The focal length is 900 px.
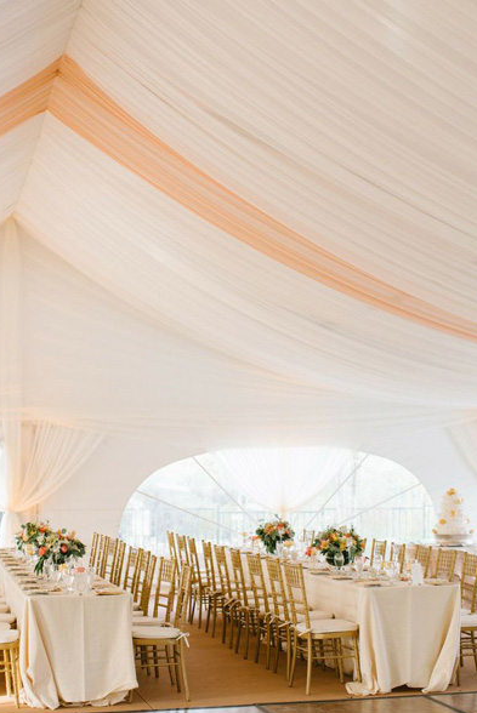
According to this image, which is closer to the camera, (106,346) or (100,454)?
(106,346)

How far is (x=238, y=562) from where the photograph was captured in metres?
8.79

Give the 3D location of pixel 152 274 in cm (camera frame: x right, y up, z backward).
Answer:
(-85, 81, -891)

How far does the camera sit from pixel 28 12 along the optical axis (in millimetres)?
4899

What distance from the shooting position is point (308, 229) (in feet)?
19.8

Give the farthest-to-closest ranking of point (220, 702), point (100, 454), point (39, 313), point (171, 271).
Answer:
point (100, 454) > point (39, 313) > point (171, 271) > point (220, 702)

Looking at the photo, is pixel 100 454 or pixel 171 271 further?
pixel 100 454

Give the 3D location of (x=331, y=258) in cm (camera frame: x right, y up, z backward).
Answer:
(66, 69, -641)

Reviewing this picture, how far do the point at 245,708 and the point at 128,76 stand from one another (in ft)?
13.9

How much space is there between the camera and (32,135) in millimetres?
7365

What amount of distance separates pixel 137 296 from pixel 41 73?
3.94 metres

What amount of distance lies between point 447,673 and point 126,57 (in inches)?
190

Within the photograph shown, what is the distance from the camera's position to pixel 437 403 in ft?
37.1

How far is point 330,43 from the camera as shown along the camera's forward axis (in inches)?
164

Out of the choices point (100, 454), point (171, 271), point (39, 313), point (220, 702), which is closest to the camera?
point (220, 702)

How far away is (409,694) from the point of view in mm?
6542

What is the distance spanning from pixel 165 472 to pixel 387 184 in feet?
33.8

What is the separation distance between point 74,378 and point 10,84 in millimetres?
5253

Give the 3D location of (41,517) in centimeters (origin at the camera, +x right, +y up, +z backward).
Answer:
(-265, -216, -1217)

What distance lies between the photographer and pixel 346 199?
5308 millimetres

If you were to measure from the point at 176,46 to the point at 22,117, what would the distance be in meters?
2.04

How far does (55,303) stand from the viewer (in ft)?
32.9

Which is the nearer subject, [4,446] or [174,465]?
[4,446]
